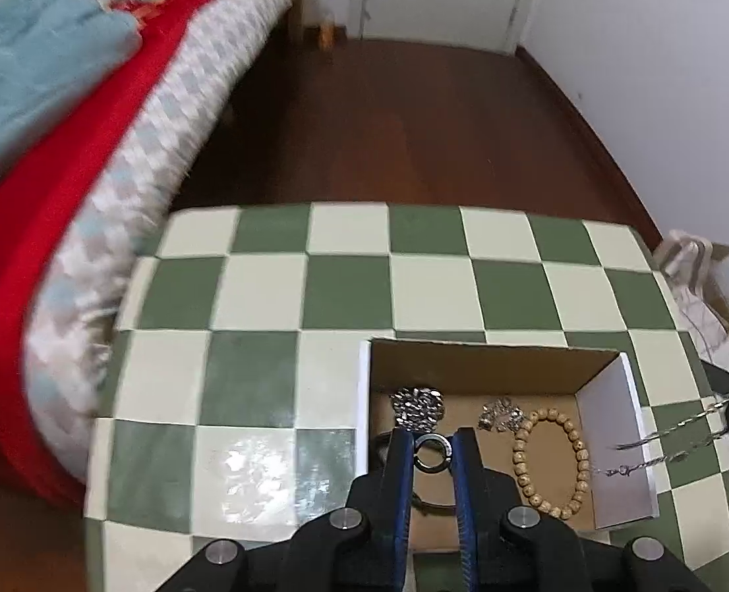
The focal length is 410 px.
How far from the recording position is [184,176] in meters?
0.515

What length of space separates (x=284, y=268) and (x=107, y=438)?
0.682 feet

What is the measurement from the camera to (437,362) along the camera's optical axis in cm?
24.9

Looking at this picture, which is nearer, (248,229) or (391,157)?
(248,229)

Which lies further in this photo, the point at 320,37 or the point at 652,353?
the point at 320,37

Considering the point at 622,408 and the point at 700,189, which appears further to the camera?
the point at 700,189

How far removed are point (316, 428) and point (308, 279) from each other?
129 mm

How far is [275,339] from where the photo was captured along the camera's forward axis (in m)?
0.309

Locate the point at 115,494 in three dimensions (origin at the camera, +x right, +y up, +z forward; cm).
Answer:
(-18.9, -13.6, 22.8)

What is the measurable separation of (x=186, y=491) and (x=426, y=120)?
1376 mm

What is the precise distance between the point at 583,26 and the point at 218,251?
173.3 cm

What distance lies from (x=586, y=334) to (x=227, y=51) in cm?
82.3

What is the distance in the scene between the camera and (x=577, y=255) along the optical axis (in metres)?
0.379

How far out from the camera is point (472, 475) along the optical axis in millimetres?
86

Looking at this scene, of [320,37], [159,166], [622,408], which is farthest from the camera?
[320,37]

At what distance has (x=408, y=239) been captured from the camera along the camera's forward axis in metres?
0.375

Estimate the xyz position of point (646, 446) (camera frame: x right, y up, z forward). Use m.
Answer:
(0.172, -0.091, 0.191)

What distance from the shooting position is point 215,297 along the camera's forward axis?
330 millimetres

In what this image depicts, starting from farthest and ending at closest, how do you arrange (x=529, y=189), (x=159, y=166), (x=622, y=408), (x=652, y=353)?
(x=529, y=189) → (x=159, y=166) → (x=652, y=353) → (x=622, y=408)

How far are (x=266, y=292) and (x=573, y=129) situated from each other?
62.55 inches

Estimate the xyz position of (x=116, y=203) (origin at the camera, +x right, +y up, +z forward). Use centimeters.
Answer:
(-28.6, 10.9, 39.1)

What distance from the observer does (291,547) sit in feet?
0.205

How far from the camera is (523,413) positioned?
0.906 feet
